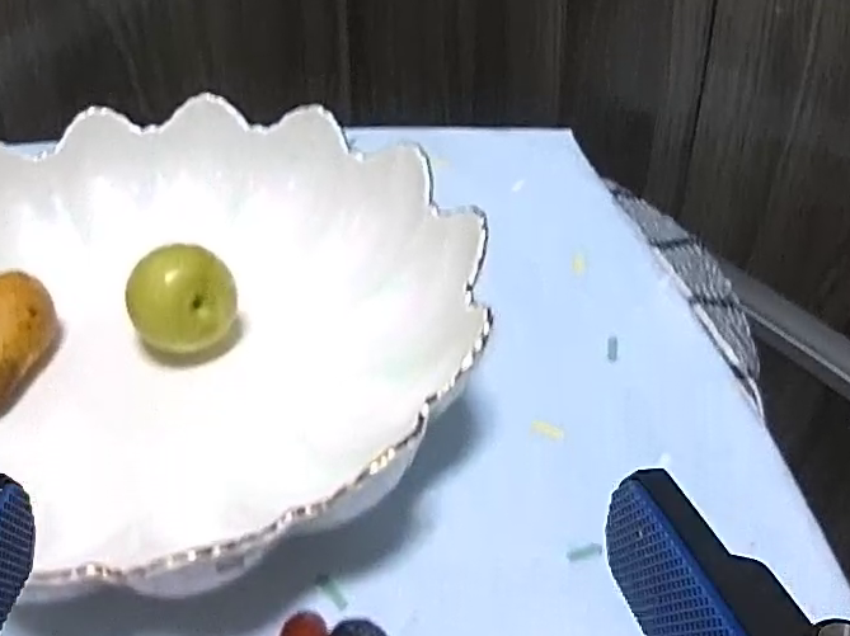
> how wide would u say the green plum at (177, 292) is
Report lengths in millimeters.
47mm.
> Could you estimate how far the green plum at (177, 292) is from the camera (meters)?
0.321m.
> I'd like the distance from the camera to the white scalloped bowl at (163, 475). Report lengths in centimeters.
29.1cm.
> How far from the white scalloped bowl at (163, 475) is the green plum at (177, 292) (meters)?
0.076m.
